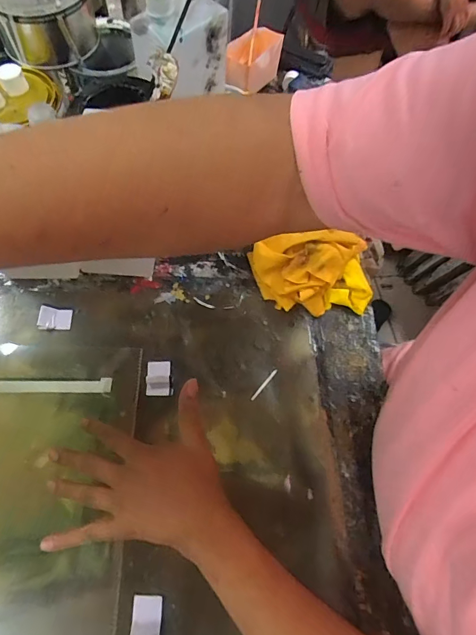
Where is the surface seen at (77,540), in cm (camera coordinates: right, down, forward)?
(-14.8, 20.4, 35.2)

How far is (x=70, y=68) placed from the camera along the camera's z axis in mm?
435

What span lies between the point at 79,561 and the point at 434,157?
1.496ft

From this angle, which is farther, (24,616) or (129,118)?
(24,616)

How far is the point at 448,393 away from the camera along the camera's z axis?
290 mm

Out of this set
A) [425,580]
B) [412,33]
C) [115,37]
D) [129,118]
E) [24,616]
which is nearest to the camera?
[129,118]

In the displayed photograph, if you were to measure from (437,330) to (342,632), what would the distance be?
0.248 metres

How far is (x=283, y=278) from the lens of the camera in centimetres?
49.1

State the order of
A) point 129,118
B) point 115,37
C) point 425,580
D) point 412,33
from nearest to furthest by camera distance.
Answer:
point 129,118 < point 425,580 < point 115,37 < point 412,33

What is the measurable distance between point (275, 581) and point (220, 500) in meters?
0.077

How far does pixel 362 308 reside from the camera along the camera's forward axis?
50.8 centimetres

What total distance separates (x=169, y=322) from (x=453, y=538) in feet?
1.118

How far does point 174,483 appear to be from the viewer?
37.0cm

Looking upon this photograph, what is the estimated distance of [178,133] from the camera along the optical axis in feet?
0.639

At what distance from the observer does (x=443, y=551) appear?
29.1 cm

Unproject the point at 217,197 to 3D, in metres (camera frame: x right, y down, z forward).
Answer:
(-0.012, -0.065, 0.210)

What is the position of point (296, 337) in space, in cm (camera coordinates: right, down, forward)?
(7.1, 2.4, 49.6)

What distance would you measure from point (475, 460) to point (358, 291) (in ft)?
0.877

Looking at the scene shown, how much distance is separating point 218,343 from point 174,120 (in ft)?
1.033

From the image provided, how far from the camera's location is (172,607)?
36.9 centimetres

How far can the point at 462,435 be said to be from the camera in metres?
0.277

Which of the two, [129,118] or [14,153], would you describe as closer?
[14,153]

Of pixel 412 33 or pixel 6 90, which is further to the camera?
pixel 412 33
